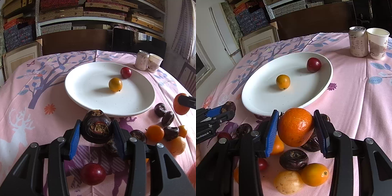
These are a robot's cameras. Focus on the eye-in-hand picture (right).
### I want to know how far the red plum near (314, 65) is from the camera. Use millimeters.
roughly 289 mm

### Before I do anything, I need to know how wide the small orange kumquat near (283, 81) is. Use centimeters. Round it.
roughly 4 cm

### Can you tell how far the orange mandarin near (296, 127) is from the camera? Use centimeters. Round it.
roughly 10 cm

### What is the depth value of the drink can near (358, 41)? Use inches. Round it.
roughly 11 in

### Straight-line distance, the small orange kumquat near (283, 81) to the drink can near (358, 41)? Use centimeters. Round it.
roughly 25 cm

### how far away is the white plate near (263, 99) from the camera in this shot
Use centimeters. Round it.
roughly 29 cm

